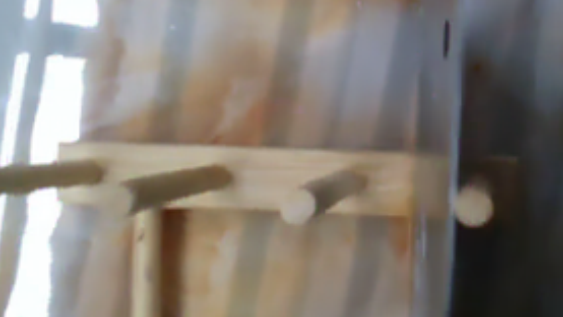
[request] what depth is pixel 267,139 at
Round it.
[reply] About 0.33 m.
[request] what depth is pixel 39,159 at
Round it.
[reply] About 0.34 m.
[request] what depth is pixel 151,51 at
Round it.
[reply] About 0.33 m.
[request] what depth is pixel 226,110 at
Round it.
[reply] About 0.33 m.
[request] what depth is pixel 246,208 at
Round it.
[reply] About 0.33 m.
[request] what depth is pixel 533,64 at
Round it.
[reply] About 0.30 m.
